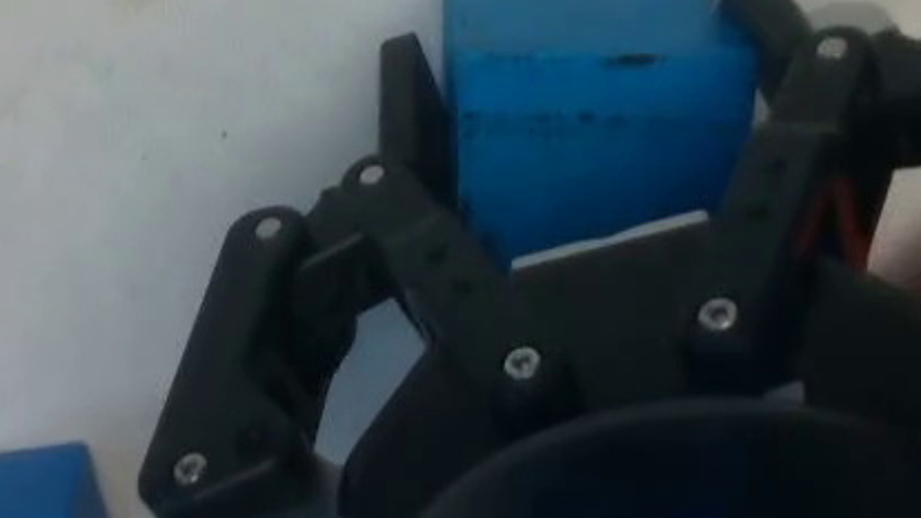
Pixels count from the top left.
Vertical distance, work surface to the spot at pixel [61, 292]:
0 mm.
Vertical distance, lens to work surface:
261 mm.
